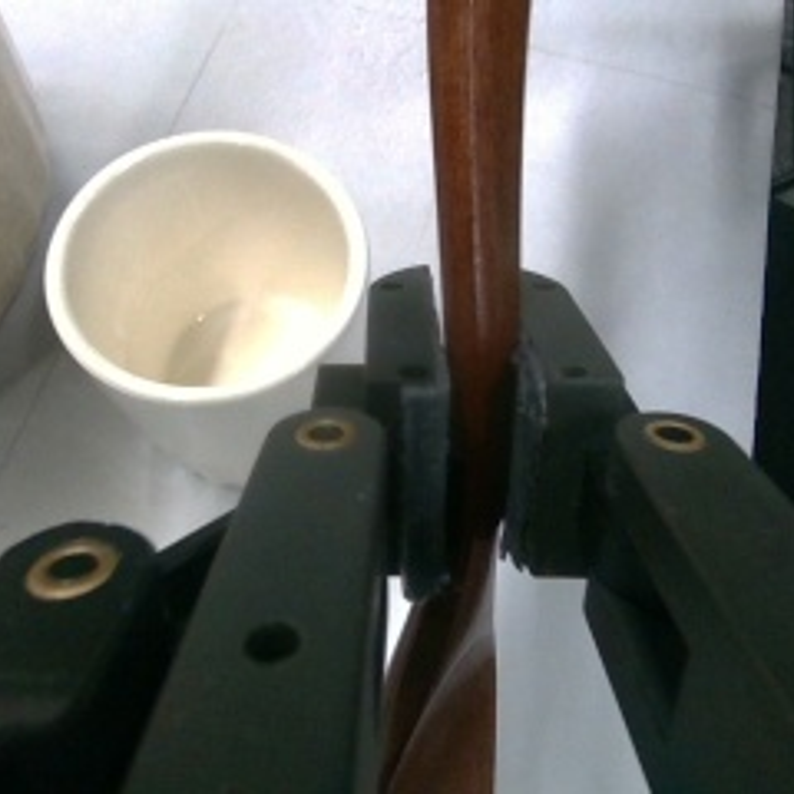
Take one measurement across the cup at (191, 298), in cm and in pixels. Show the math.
True size ~ 6.3 cm
Opposite edges: (112, 395), (306, 160)
Size in the image = sqrt((306 - 112)**2 + (395 - 160)**2) = 305 px
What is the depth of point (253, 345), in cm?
20.8
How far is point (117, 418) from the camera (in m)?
0.203
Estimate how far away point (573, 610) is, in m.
0.187
